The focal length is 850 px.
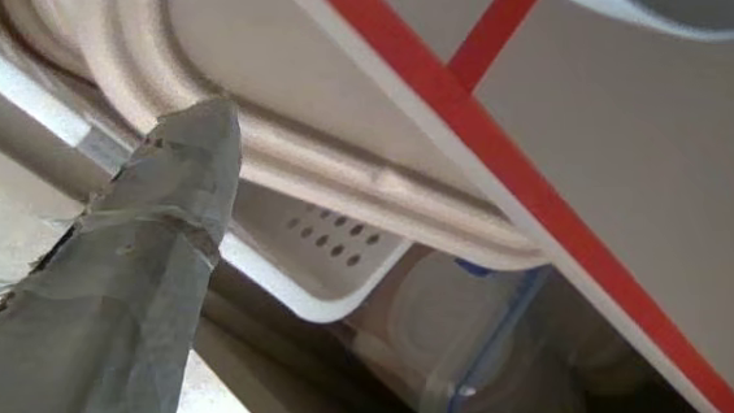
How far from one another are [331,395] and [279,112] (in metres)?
0.359

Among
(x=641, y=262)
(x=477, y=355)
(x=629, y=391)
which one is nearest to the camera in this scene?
(x=641, y=262)

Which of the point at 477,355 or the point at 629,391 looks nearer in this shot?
the point at 477,355

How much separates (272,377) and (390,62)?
1.221 ft

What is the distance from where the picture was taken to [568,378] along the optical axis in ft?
1.831

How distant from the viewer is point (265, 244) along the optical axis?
1.432 ft

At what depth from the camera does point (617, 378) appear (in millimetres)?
579

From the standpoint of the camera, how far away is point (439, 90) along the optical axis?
0.187 meters

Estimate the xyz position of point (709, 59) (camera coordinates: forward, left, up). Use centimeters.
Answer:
(23.1, -9.9, 4.3)

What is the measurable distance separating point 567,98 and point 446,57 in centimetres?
4.0

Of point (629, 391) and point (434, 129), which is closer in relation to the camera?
point (434, 129)

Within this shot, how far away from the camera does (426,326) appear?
533 millimetres

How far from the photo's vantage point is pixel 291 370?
1.952ft

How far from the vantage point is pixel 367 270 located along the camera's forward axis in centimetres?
45.7

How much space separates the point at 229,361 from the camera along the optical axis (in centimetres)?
51.0

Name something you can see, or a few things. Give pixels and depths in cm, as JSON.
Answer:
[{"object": "beige tub", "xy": [131, 38], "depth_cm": 25.1}, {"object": "red tape", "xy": [365, 12], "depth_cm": 17.2}, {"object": "white basket", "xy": [287, 273], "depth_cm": 44.1}]

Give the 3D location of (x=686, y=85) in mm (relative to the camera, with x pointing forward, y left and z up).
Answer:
(229, -91, 35)

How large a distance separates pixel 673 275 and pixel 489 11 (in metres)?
0.112
